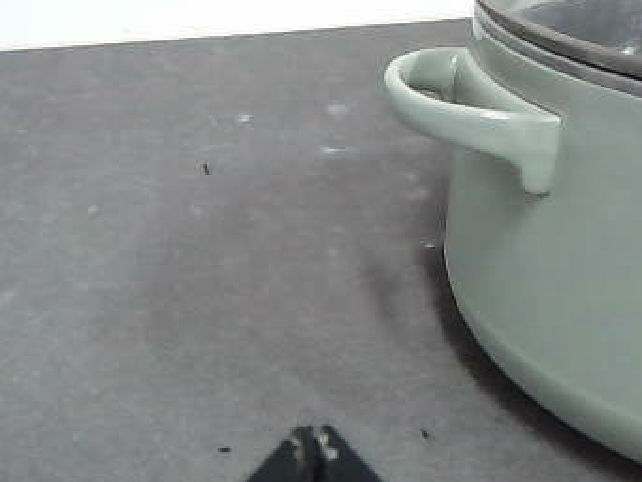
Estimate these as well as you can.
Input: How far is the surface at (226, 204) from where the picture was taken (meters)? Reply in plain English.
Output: The distance between the lens and the surface at (226, 204) is 0.472 meters.
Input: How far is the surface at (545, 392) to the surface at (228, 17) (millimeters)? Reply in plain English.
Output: distance from the surface at (545, 392) to the surface at (228, 17) is roughly 575 millimeters
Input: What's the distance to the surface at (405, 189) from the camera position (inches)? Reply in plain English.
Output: Along the camera's viewing axis, the surface at (405, 189) is 18.9 inches out.
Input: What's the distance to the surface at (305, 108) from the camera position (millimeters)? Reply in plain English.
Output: In camera coordinates, the surface at (305, 108) has a depth of 601 millimeters.
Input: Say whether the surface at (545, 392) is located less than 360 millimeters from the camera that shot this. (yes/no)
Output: Yes.
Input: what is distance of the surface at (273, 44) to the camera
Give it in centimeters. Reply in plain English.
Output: In this image, the depth of the surface at (273, 44) is roughly 74.1 centimeters.
